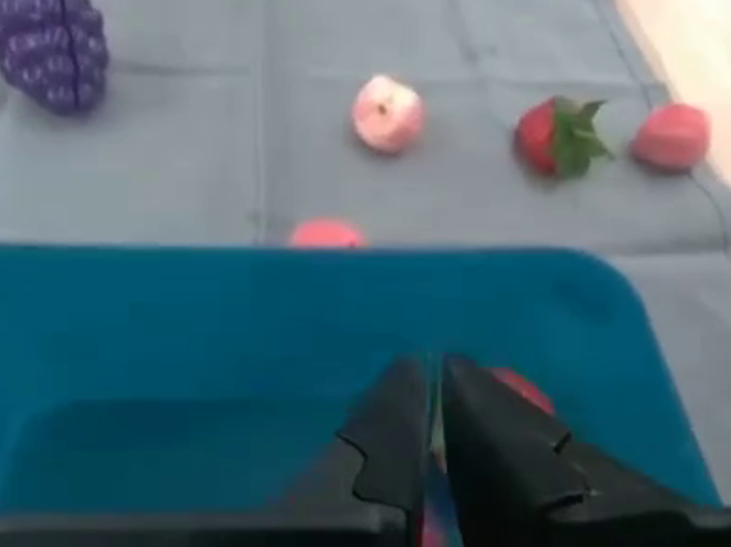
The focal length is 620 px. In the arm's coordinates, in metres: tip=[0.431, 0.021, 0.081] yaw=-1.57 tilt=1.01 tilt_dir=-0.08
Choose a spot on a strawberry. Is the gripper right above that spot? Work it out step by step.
Strawberry: pixel (557, 137)
Going straight down, the gripper lands at: (364, 521)
Offset right in the picture ≈ 0.080 m
Offset up in the picture ≈ 0.159 m
Picture right, in the arm's axes = (cos(yaw), sin(yaw)) = (cos(-1.57), sin(-1.57)) = (0.001, -1.000)
Picture up, in the arm's axes = (-sin(yaw), cos(yaw)) = (1.000, 0.001)
Move = offset right · picture right + offset up · picture up = 0.080 · (0.001, -1.000) + 0.159 · (1.000, 0.001) = (0.159, -0.080) m
Goal = tip + move = (0.431, 0.021) + (0.159, -0.080) = (0.590, -0.059) m
Distance to move = √(0.159² + (-0.080)²) = 0.178 m
Lined up (within 0.02 m)? 0.178 ≥ 0.02, so no
